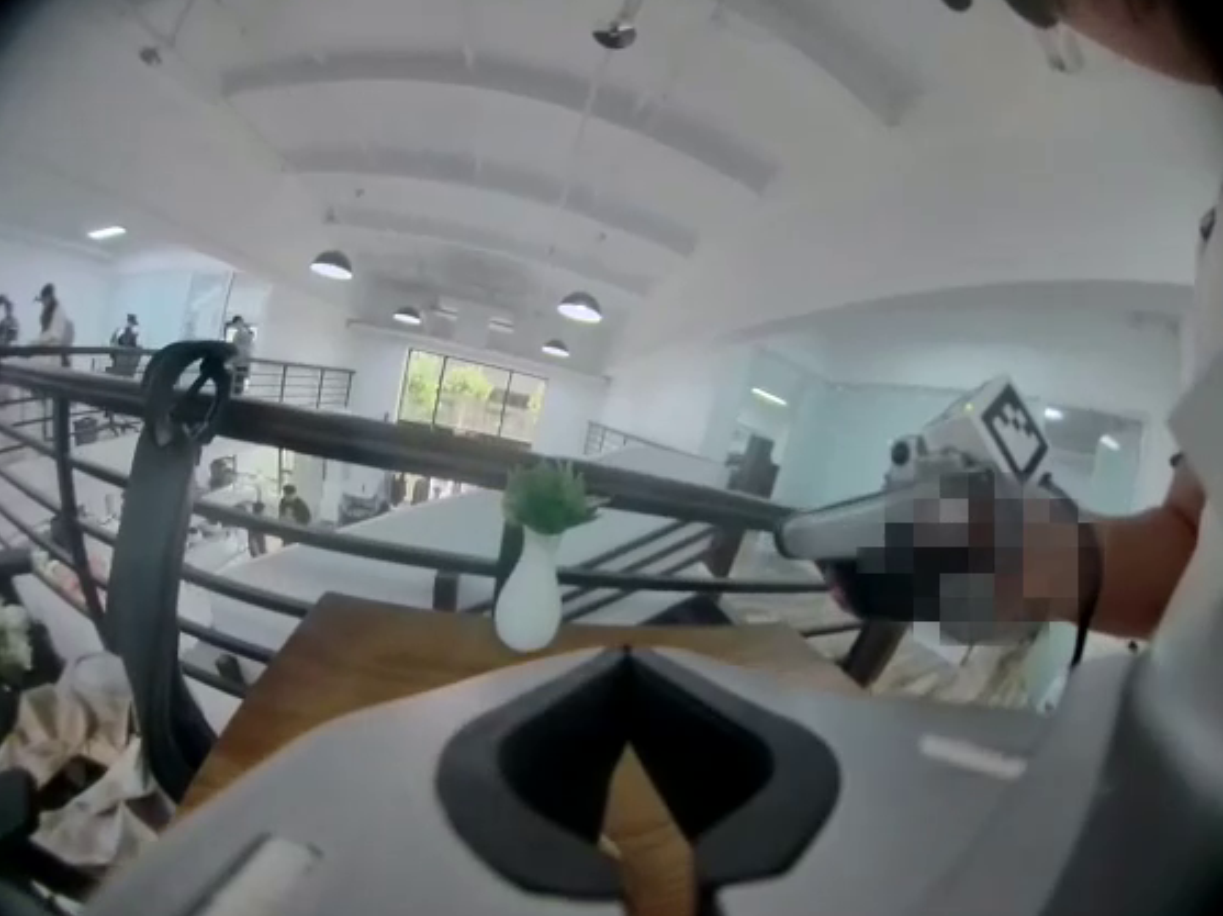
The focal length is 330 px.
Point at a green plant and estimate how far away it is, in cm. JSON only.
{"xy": [545, 495], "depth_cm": 43.7}
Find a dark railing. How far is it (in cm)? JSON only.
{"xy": [697, 510], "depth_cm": 70.7}
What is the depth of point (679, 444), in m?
4.00
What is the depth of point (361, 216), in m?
3.32
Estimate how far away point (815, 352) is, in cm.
360.0
